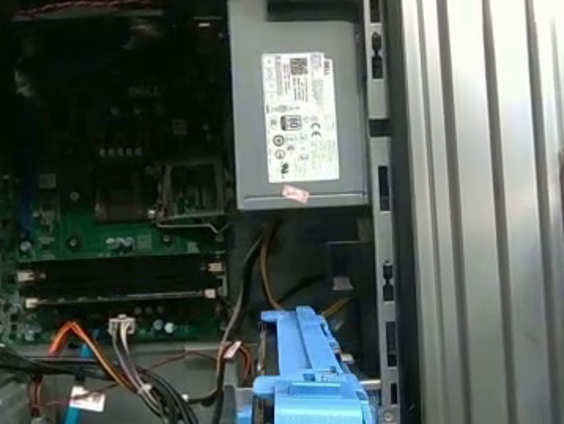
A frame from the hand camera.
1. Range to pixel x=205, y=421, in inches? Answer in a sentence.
In camera coordinates, pixel x=205, y=421 has a depth of 18.0 inches.
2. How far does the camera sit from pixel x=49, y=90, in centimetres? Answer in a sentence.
The distance between the lens and pixel x=49, y=90 is 50.6 centimetres.
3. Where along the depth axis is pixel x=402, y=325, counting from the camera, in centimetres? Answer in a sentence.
Pixel x=402, y=325 has a depth from the camera of 36.8 centimetres.
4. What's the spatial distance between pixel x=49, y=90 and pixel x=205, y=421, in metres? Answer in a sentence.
The straight-line distance between pixel x=49, y=90 and pixel x=205, y=421 is 0.290 metres.
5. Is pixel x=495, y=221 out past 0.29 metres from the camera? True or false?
true
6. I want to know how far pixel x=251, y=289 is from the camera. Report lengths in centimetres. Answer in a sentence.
Pixel x=251, y=289 is at a depth of 51.6 centimetres.
